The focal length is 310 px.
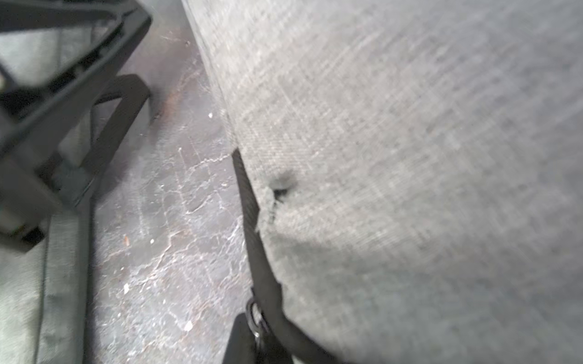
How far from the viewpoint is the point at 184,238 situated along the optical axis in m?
0.153

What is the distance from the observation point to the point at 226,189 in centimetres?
14.3

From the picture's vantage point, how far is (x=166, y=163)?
168 millimetres

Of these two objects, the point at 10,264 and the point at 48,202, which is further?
the point at 10,264

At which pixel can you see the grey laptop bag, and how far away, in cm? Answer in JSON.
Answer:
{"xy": [448, 134], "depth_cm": 6.6}

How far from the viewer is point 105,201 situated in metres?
0.194

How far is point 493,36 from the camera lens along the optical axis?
64mm

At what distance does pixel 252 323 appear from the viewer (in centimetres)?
9.5

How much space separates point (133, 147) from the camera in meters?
0.187

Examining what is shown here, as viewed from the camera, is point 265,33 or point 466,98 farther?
point 265,33

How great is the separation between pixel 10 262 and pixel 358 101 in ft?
0.716

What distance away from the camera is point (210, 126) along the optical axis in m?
0.155

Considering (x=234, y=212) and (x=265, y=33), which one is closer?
(x=265, y=33)

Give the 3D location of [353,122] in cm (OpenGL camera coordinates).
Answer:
(1.5, 1.4, -7.7)

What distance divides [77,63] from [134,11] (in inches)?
1.62

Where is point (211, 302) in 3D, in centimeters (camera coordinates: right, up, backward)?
(-3.7, -5.0, -13.9)

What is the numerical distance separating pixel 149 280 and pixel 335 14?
151 millimetres

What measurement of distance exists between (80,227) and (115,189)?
0.031m
